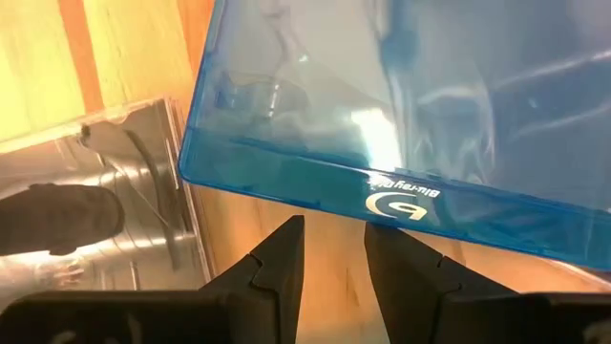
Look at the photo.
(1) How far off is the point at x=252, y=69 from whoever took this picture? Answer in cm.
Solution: around 11.1 cm
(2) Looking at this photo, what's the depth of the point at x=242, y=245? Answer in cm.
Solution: around 13.2 cm
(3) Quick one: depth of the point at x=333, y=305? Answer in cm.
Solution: around 11.9 cm
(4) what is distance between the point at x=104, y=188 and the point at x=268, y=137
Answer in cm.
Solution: around 8.4 cm
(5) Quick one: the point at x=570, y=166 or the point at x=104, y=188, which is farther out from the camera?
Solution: the point at x=104, y=188
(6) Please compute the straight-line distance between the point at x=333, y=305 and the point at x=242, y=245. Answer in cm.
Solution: around 4.5 cm
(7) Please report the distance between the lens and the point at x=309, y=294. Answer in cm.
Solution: around 12.0 cm
